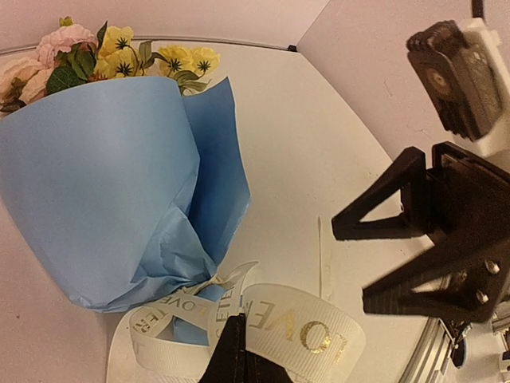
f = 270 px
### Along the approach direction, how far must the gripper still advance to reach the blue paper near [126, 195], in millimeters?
70 millimeters

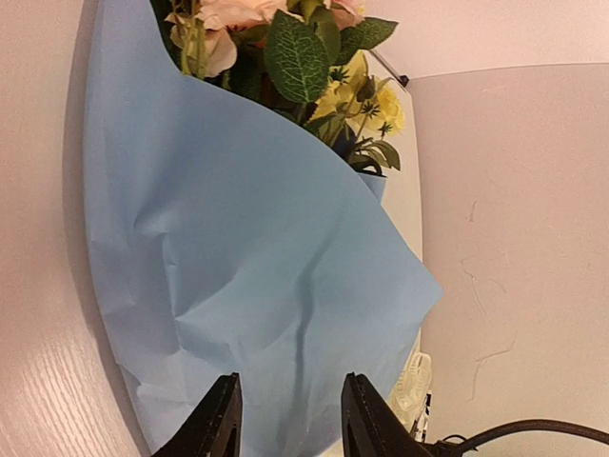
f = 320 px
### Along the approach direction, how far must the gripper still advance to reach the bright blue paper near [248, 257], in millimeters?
84 millimeters

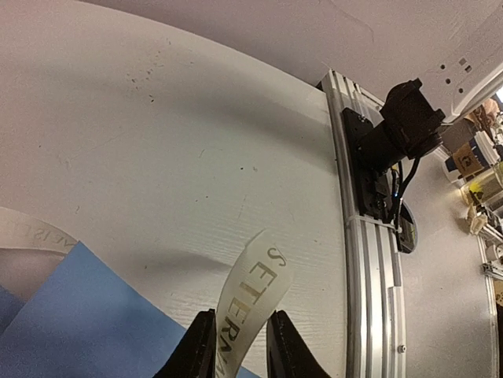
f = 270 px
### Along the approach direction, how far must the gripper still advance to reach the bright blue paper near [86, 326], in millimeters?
9 millimeters

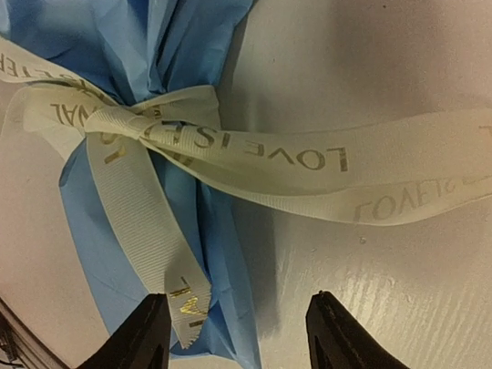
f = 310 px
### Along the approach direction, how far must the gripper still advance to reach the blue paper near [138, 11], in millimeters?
54 millimeters

